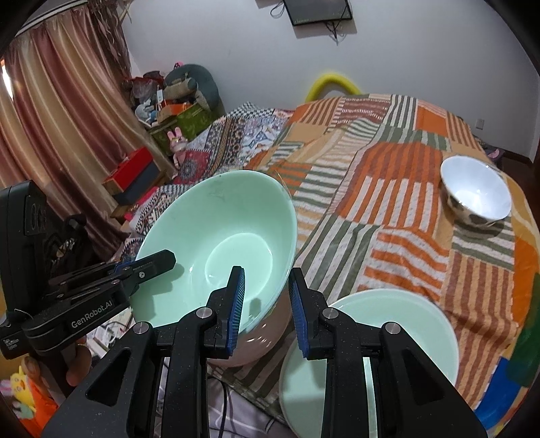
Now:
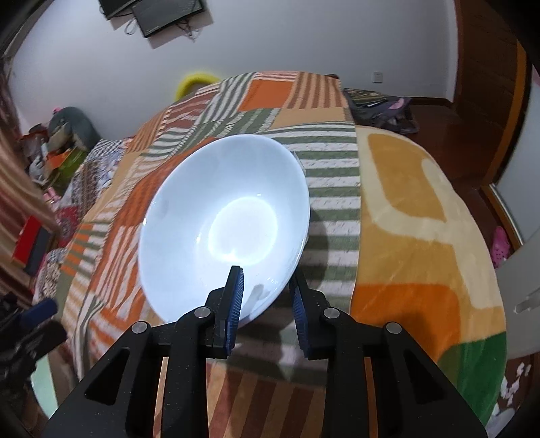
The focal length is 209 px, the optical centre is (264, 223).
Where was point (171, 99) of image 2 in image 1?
[307, 89]
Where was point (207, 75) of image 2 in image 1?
[345, 79]
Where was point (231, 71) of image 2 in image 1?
[367, 84]
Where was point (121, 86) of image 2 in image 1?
[258, 61]
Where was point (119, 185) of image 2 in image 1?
[322, 145]
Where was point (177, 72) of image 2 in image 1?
[317, 67]
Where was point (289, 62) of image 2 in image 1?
[416, 89]
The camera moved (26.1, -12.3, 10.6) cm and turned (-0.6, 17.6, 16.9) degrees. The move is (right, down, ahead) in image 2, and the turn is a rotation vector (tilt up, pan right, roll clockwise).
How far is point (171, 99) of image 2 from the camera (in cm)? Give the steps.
Same point in image 1: (307, 89)
Lens distortion: too large to triangulate
Depth ≈ 116.0 cm
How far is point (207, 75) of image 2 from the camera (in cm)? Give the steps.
Same point in image 1: (345, 79)
Lens distortion: too large to triangulate
Depth ≈ 107.1 cm
